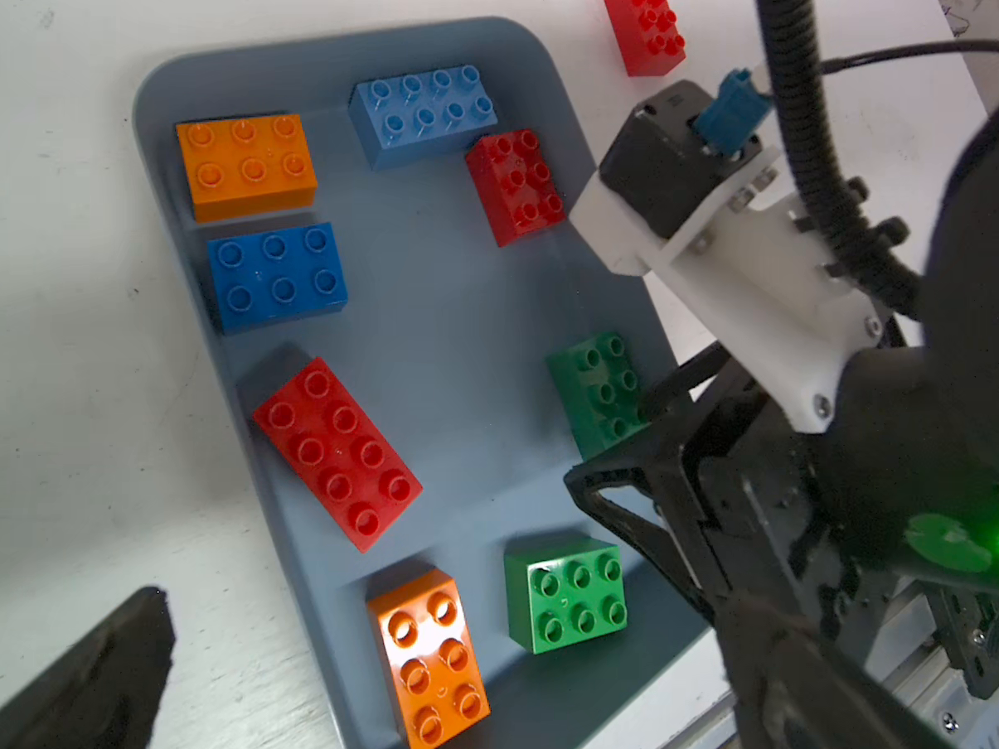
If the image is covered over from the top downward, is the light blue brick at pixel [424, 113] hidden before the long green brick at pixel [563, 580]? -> yes
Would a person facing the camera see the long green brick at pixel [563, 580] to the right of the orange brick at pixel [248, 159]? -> no
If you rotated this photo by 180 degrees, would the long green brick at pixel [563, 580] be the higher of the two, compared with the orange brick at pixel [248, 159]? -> yes
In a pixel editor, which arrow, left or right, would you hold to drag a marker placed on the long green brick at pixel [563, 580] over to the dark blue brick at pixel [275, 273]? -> left
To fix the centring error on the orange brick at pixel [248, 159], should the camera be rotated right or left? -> left
